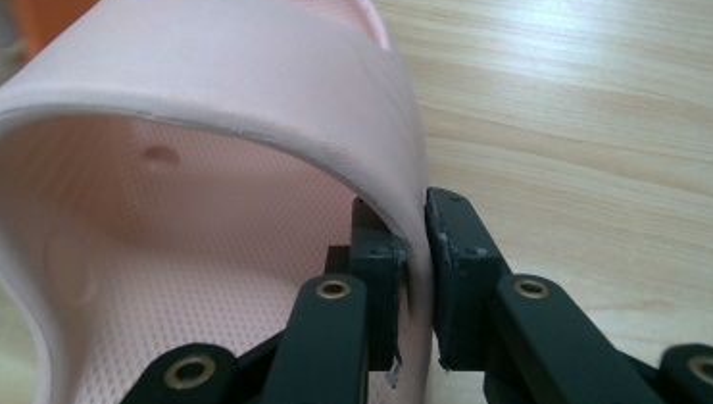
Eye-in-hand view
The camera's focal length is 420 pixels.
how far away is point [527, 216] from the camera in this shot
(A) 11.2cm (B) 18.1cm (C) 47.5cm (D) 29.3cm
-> B
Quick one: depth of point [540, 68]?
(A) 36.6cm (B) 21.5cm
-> B
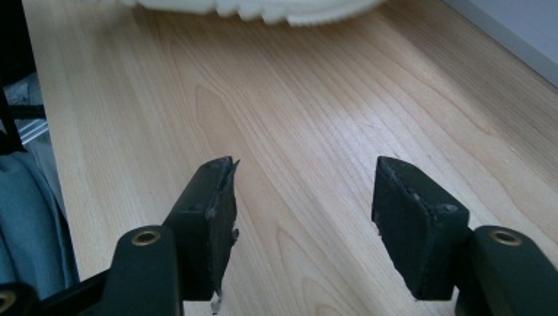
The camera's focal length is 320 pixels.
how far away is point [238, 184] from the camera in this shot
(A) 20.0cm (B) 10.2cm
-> A
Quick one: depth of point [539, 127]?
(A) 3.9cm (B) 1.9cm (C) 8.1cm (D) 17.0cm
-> D
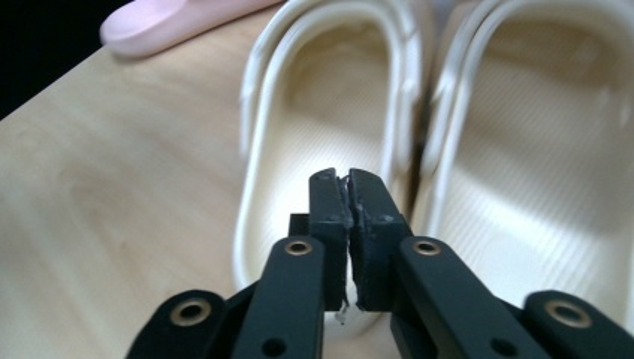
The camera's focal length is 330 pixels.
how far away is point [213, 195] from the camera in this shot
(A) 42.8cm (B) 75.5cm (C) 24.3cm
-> C
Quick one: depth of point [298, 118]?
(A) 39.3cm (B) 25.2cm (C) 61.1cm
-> B
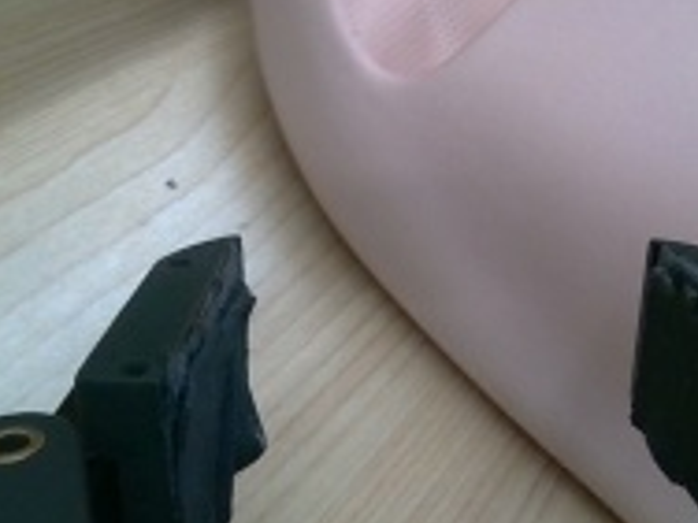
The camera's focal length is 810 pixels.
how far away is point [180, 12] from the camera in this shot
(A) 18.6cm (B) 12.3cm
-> A
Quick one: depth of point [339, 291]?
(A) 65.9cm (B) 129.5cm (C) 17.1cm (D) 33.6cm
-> C
